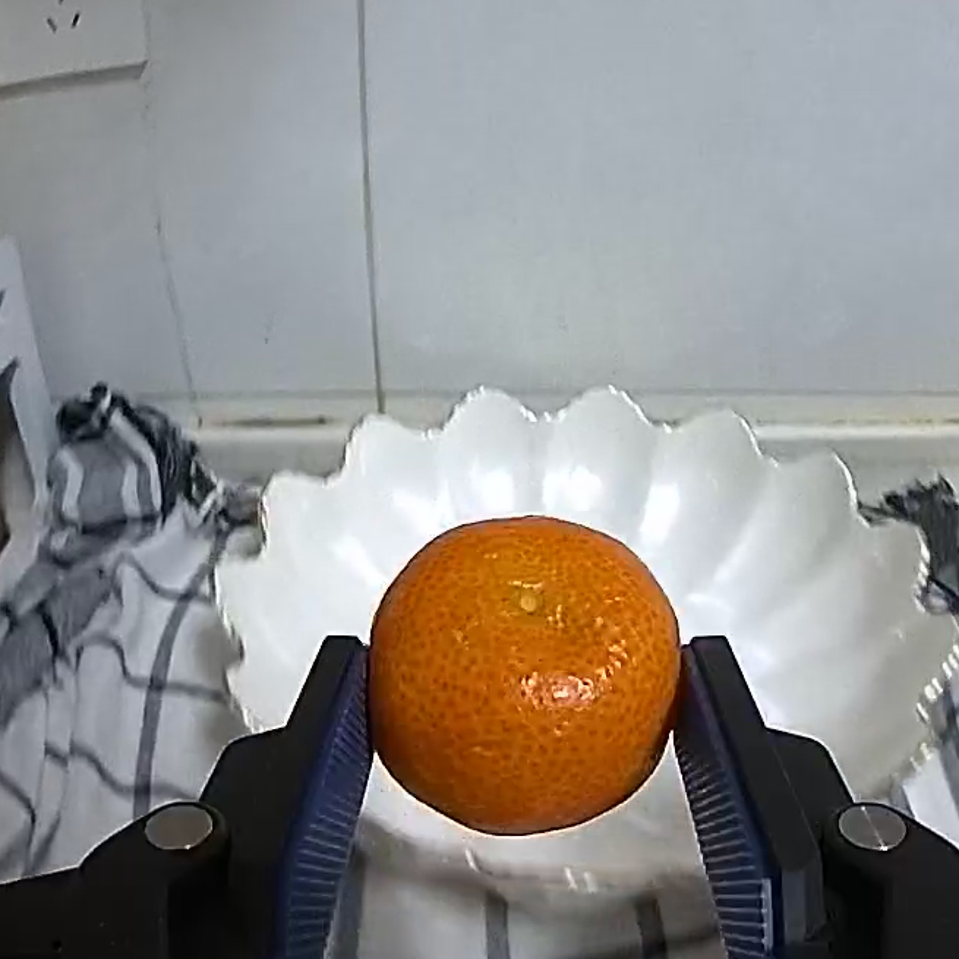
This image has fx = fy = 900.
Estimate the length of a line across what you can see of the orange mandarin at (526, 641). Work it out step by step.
Real span ≈ 4.2 cm
Edges: (526, 517), (526, 835)
Span in the image = 835 - 517 = 318 px
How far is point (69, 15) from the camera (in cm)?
36.5
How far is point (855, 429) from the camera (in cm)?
49.0
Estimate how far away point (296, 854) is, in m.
0.073
